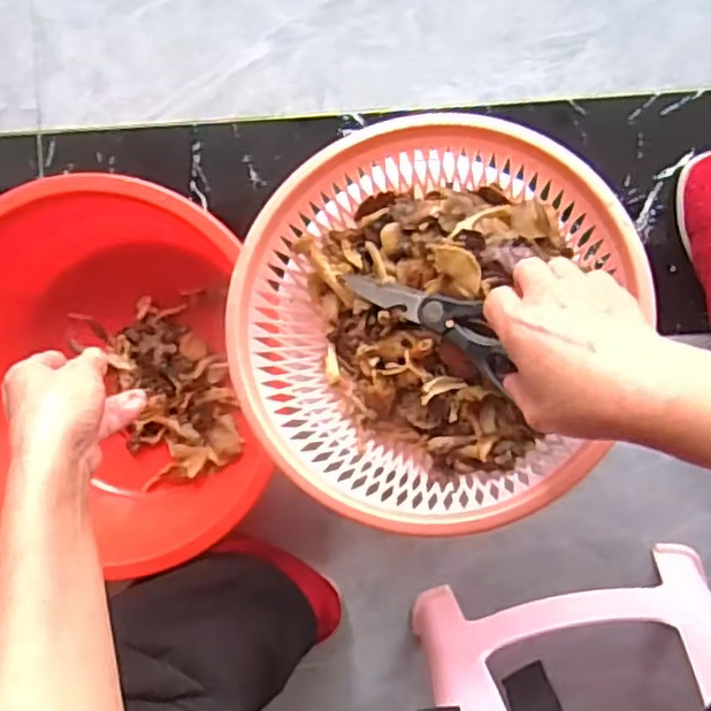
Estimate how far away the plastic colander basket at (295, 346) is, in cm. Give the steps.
Edges: (226, 314), (657, 314)
True span ≈ 31.0 cm
Span in pixels = 657 − 226 = 431 px
Focal length ≈ 740 px
Depth = focal length × true span ÷ span in pixels = 740 × 31.0 ÷ 431 = 53.2 cm
